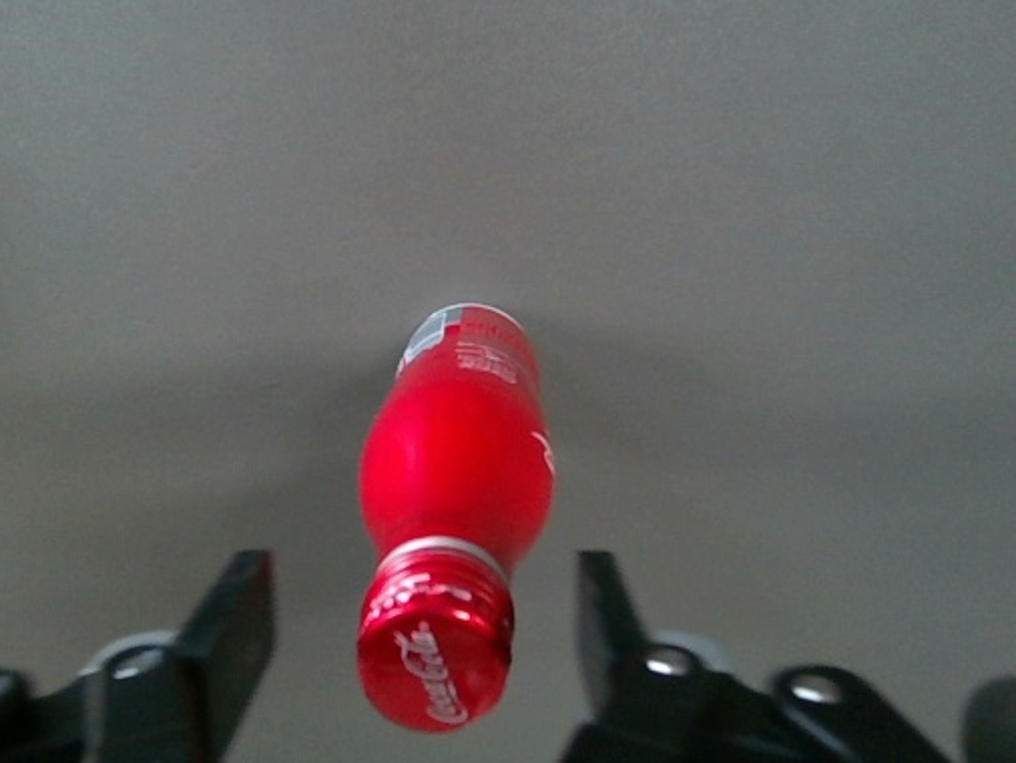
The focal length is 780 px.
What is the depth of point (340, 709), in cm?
33.8
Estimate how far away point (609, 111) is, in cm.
28.7
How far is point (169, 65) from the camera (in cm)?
28.6
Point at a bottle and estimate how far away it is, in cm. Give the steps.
Pixel: (456, 462)
Edges: (363, 517), (544, 519)
Span in the image = √((544 − 363)² + (519 − 517)²) = 181 px
Actual span ≈ 4.3 cm
Distance from the camera = focal length × actual span ÷ span in the image = 780 × 4.3 ÷ 181 = 18.5 cm
